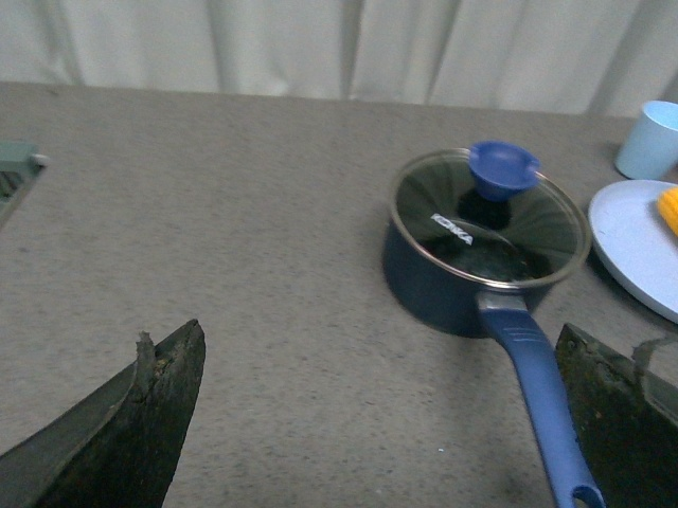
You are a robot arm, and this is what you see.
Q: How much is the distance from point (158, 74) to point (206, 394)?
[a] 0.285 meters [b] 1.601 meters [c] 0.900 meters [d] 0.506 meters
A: d
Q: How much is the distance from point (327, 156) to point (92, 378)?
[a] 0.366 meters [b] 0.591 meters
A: a
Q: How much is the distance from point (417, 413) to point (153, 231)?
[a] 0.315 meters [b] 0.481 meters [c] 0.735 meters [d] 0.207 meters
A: a
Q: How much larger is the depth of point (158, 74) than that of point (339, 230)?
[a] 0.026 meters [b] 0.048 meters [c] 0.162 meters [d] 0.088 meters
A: c
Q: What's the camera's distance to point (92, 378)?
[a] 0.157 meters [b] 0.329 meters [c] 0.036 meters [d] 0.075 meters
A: b
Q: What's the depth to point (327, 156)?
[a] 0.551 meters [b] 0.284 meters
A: a
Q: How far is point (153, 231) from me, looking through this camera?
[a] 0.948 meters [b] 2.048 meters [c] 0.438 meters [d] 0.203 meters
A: c
